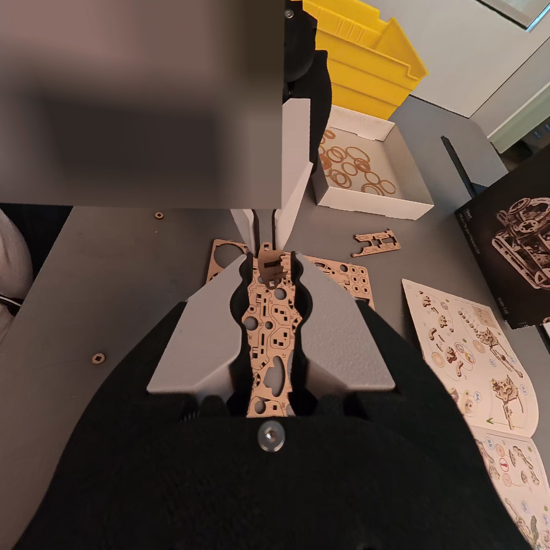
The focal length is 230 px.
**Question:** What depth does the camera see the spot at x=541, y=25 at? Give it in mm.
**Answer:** Somewhere near 2037 millimeters.

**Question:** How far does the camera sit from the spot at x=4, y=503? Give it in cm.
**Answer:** The camera is 12.9 centimeters from the spot at x=4, y=503.

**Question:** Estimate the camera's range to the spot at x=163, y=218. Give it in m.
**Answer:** Maybe 0.233 meters.

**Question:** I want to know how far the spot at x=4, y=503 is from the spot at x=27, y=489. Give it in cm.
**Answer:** Looks like 1.0 centimeters.

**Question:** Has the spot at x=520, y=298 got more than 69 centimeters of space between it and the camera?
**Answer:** no

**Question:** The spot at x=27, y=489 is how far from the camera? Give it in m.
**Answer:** It's about 0.133 meters away.

